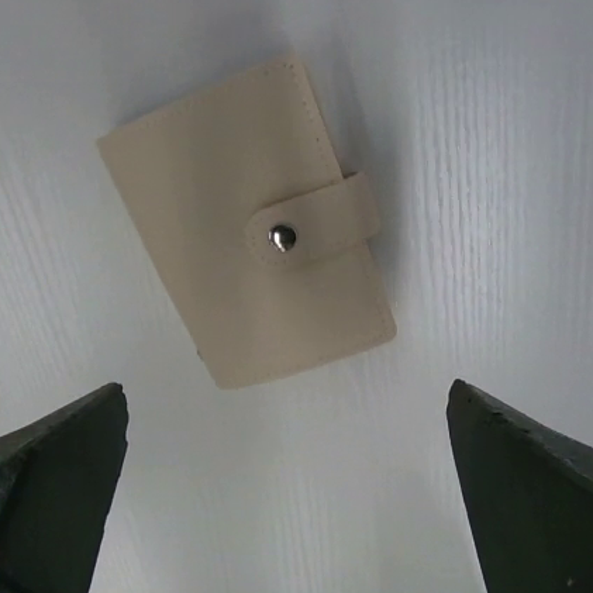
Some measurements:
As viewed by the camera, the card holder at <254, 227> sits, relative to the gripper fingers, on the left.
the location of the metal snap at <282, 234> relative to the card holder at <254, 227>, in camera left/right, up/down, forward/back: 0.010 m right, 0.003 m down and 0.001 m back
